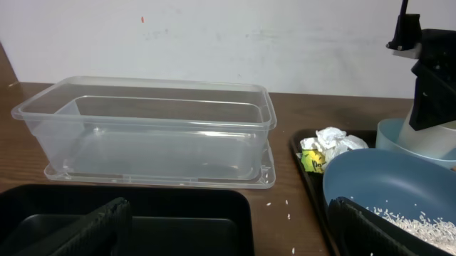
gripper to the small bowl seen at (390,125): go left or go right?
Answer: Right.
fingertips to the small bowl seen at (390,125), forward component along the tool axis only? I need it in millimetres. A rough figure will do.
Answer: 284 mm.
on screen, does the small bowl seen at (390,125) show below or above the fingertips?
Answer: Above.
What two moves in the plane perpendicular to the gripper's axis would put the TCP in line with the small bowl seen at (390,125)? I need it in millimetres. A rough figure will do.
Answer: Right: 274 mm and down: 96 mm.
